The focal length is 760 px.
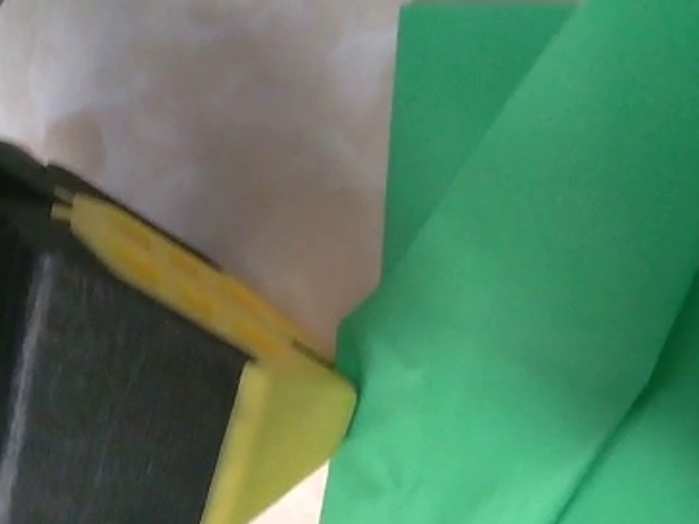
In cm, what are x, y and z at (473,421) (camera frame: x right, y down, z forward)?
(2.2, 2.8, 13.3)

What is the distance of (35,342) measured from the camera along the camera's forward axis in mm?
100

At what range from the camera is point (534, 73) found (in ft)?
0.398

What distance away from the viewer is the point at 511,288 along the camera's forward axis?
12.7 centimetres

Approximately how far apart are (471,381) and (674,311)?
1.39 inches

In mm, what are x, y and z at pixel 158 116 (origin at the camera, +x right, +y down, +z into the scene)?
(-44, -33, 174)

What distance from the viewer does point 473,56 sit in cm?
13.1

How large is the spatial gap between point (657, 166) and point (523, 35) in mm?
31

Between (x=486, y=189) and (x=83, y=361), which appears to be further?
(x=486, y=189)

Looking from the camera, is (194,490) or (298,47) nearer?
(194,490)

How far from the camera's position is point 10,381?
10.2cm

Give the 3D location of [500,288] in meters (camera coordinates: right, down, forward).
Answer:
(0.025, 0.005, 0.128)

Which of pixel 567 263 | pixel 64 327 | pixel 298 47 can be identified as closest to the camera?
pixel 64 327

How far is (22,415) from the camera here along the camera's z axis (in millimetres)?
102

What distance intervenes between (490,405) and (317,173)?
0.056 metres

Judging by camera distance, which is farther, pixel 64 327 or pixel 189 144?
pixel 189 144

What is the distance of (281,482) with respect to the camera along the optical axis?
131 mm

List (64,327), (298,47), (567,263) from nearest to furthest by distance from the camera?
(64,327) → (567,263) → (298,47)

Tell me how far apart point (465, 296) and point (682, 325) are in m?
0.034

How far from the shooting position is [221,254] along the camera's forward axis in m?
0.167

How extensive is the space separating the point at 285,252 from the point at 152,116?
4.9 cm

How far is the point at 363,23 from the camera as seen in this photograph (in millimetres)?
142
